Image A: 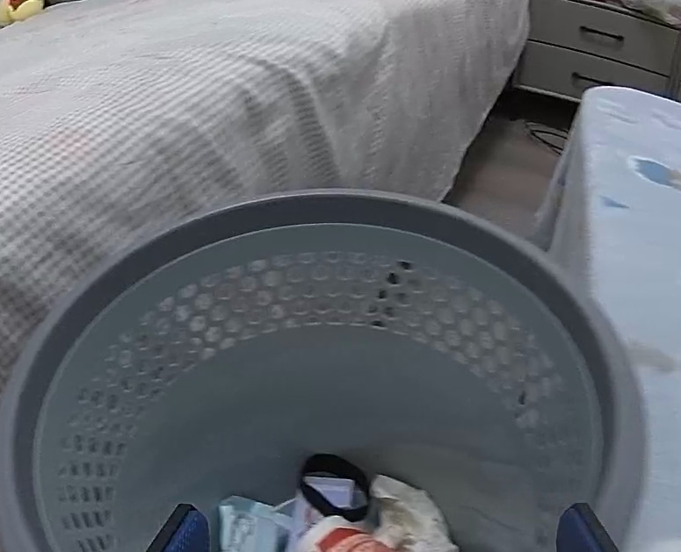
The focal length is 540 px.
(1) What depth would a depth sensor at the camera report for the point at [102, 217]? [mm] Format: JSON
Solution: {"result_mm": 303}
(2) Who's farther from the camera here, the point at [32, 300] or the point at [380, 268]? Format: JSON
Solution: {"result": "point at [380, 268]"}
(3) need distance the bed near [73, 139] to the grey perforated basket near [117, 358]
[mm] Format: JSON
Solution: {"result_mm": 144}
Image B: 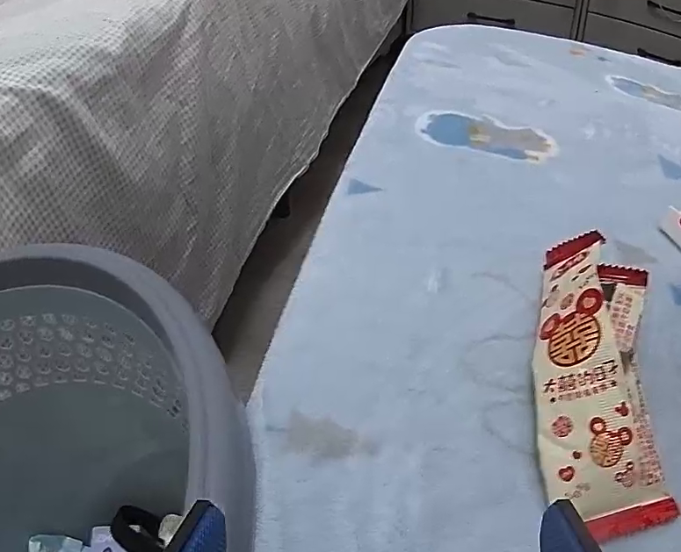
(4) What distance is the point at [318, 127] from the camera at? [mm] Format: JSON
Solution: {"result_mm": 928}
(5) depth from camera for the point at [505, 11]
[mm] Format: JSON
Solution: {"result_mm": 1325}
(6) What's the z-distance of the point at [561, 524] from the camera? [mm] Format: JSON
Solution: {"result_mm": 95}
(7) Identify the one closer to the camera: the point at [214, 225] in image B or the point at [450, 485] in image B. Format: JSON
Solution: {"result": "point at [450, 485] in image B"}
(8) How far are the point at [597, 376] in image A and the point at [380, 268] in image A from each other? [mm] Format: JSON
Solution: {"result_mm": 149}
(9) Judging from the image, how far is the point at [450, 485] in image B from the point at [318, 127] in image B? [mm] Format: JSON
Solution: {"result_mm": 838}
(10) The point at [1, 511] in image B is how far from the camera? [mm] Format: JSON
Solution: {"result_mm": 297}
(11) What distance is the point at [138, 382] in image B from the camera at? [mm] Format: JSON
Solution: {"result_mm": 268}
